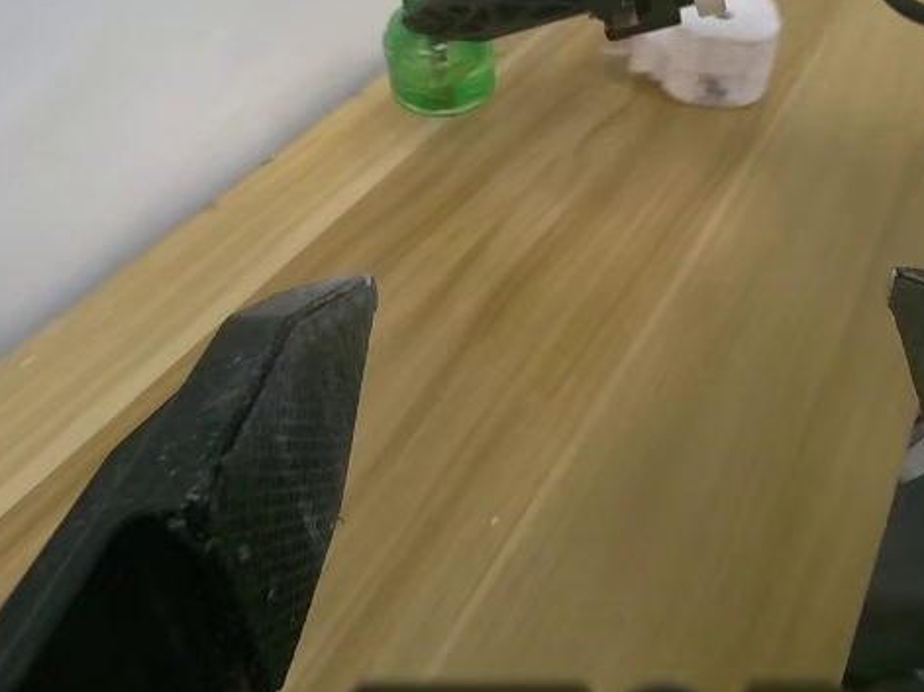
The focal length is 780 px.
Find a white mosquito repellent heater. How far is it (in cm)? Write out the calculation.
Position in the image: (715, 59)
Endpoints: (660, 87), (779, 23)
Span in pixels = sqrt((779 - 660)**2 + (87 - 23)**2) = 135 px
Physical span ~ 6.6 cm
Depth = focal length * physical span / span in pixels = 780 * 6.6 / 135 = 38.1 cm
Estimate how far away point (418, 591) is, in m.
0.22
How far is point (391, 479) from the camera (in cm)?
24.7
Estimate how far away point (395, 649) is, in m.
0.21
